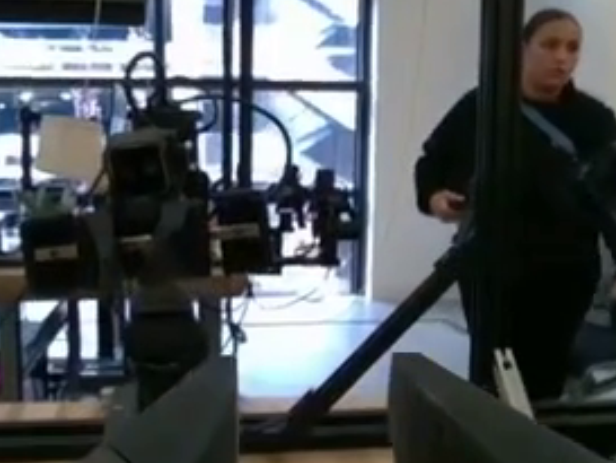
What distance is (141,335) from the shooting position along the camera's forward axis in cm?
72.8

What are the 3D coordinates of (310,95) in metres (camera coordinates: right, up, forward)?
(0.002, 0.833, 4.575)

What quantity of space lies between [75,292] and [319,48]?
4.19 meters

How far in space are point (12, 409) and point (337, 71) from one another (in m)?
3.97

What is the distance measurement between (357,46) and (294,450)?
4.06 m

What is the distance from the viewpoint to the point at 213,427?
78 millimetres

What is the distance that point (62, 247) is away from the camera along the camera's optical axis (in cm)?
54.8

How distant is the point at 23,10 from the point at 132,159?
4173 mm

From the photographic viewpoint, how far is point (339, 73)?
4.59 m

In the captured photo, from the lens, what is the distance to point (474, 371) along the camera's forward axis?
2.741 feet

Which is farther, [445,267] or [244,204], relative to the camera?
[445,267]

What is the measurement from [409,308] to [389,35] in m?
3.95

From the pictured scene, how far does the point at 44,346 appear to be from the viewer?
254.8 cm

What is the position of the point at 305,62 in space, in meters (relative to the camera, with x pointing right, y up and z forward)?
(-0.026, 1.039, 4.565)

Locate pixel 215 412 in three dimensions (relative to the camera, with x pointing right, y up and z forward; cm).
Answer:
(-1.1, -2.1, 8.3)

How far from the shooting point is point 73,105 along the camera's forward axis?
4295mm

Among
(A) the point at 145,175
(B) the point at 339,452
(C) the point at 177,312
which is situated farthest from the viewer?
(B) the point at 339,452

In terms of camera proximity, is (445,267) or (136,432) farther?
(445,267)

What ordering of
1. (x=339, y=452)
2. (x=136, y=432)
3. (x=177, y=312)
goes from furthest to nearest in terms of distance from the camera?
(x=339, y=452) > (x=177, y=312) > (x=136, y=432)

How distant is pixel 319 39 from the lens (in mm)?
4565

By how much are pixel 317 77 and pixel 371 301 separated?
1.42m

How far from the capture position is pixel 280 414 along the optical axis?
824 millimetres
